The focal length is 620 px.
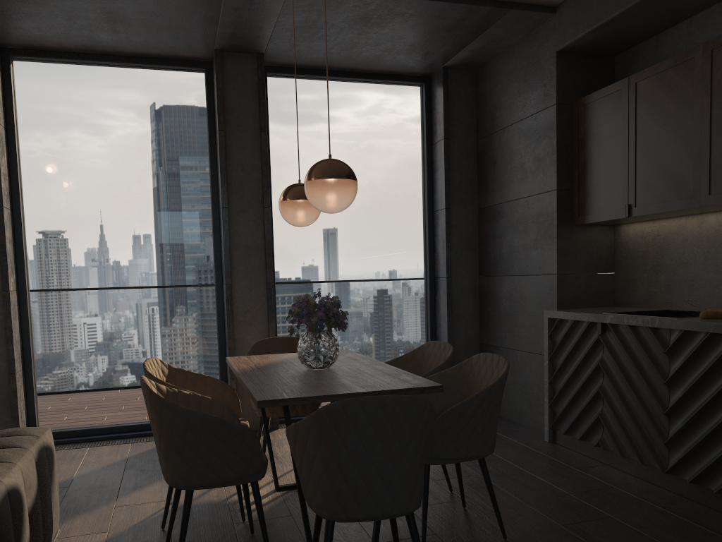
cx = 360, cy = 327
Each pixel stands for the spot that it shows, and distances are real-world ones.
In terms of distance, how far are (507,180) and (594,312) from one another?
5.09 feet

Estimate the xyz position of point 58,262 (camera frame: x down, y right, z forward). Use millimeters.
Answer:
(-514, -2361, 4854)

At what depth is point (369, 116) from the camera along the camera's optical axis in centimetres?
549

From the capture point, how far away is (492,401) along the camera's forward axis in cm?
279

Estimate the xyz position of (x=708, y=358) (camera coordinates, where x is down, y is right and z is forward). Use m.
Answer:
(0.15, 1.75, 3.14)

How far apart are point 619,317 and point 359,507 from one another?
2.31 meters

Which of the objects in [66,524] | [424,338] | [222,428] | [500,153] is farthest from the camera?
[424,338]

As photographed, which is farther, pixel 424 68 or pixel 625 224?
pixel 424 68

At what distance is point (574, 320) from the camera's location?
415 centimetres

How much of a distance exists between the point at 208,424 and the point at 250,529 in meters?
0.81

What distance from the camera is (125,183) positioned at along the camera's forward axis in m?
4.95

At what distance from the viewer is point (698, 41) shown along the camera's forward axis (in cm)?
378

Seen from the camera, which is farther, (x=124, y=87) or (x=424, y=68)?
(x=424, y=68)

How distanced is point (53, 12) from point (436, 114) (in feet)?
9.99

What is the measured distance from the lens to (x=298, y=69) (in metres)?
5.25

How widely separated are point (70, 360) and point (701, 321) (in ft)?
14.4

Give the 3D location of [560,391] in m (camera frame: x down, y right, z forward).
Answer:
(0.44, 1.38, 4.32)

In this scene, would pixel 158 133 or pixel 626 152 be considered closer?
pixel 626 152

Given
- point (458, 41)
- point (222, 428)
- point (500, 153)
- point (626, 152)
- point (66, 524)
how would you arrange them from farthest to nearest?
1. point (500, 153)
2. point (458, 41)
3. point (626, 152)
4. point (66, 524)
5. point (222, 428)

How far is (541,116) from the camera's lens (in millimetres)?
4556

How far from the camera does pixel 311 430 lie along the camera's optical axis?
6.83ft

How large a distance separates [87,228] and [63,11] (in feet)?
5.06

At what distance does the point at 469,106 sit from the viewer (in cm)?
547
